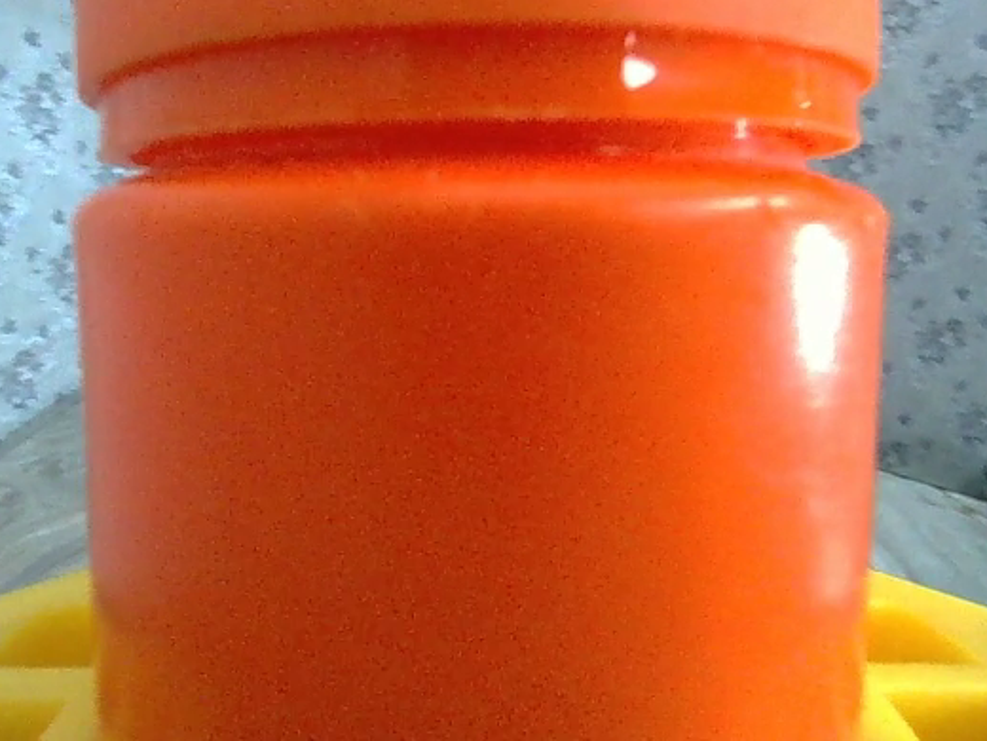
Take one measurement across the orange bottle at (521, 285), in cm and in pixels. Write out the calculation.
True size ≈ 5.7 cm
Opposite edges: (80, 285), (879, 285)
Apparent size = 879 - 80 = 799 px
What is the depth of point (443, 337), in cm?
4.4
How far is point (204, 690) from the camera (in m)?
0.050
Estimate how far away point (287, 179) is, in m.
0.046
